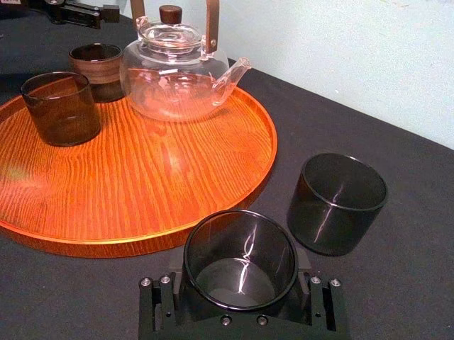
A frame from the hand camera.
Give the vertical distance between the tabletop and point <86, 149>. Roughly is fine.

0 centimeters

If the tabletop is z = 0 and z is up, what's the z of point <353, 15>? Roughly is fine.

12 centimeters

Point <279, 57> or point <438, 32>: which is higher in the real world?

Point <438, 32>

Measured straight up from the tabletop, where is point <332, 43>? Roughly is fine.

8 centimeters

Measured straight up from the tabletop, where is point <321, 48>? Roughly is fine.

7 centimeters

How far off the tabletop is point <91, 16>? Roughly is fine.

11 centimeters

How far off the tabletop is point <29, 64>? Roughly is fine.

0 centimeters

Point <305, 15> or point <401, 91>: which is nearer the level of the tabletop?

Point <401, 91>

